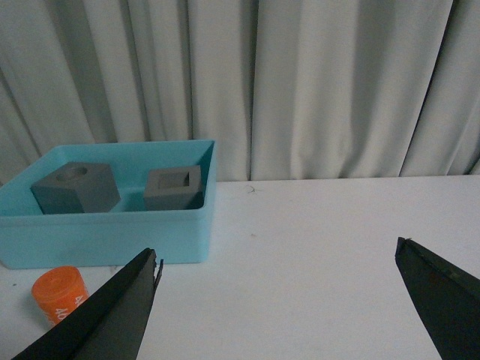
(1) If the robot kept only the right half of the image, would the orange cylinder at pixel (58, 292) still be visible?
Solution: no
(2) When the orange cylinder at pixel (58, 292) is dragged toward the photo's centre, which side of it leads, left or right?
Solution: right
